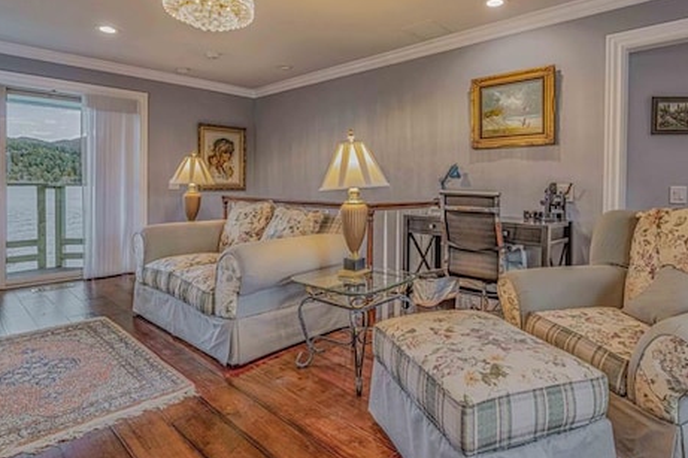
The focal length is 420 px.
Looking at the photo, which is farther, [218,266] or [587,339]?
[218,266]

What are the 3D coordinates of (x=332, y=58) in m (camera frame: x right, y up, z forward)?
(-0.12, 1.84, 4.42)

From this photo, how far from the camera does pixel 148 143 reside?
5109 millimetres

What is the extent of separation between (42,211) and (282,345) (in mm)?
3632

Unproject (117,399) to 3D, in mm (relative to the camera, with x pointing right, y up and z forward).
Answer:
(-1104, -825, 2260)

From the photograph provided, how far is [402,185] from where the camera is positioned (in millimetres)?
4254

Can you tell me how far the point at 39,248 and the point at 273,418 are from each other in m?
4.16

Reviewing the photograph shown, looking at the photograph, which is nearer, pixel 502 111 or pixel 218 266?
pixel 218 266

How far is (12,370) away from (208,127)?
3.64 metres

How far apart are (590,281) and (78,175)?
17.0 ft

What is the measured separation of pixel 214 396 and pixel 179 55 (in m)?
3.54

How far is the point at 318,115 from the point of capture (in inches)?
200

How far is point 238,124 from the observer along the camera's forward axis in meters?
5.92

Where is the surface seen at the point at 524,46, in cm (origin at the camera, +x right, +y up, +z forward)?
(146, 147, 319)

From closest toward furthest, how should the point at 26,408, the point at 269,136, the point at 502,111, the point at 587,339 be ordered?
the point at 587,339, the point at 26,408, the point at 502,111, the point at 269,136

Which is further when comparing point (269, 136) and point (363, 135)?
point (269, 136)

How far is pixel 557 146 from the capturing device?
3.09m

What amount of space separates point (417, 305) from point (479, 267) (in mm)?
857

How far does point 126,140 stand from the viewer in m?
4.95

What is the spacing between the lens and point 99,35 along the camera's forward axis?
12.5 feet

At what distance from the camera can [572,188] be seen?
3027 mm

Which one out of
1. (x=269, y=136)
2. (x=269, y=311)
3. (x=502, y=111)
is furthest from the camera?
(x=269, y=136)

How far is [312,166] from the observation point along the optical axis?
522 centimetres
